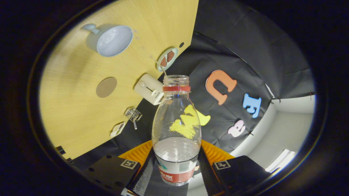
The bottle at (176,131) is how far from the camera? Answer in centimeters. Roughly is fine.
Around 9 cm

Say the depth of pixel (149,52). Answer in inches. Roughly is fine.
Around 16 in

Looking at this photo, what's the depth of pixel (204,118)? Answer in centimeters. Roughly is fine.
Around 86 cm

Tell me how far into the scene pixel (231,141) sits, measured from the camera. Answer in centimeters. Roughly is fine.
Around 91 cm

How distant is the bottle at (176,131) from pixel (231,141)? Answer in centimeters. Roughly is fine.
Around 123 cm

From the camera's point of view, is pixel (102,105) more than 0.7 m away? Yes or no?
No

